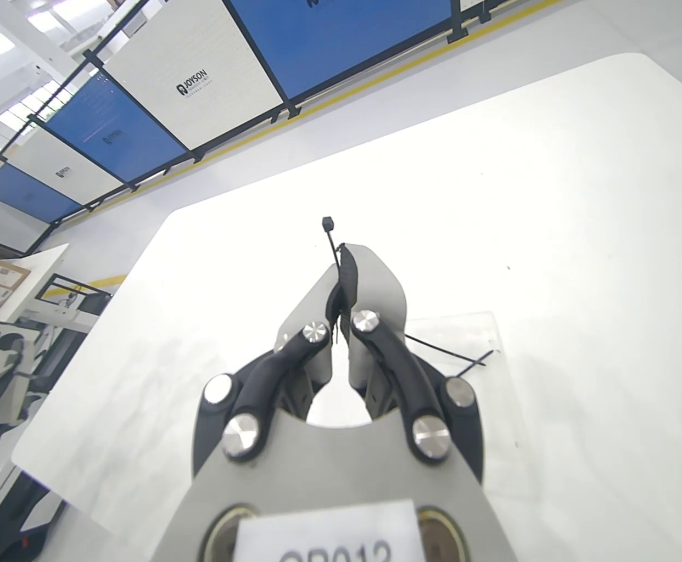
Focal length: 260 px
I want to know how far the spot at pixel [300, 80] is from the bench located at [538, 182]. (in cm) 246.7 centimetres
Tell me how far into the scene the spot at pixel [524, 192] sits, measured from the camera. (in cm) 25.9 centimetres
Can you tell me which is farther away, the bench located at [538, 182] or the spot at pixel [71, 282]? the spot at pixel [71, 282]
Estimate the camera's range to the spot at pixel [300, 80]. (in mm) 2024 millimetres
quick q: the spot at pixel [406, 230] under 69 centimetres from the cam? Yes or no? yes
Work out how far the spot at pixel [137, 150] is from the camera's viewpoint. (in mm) 2834 millimetres
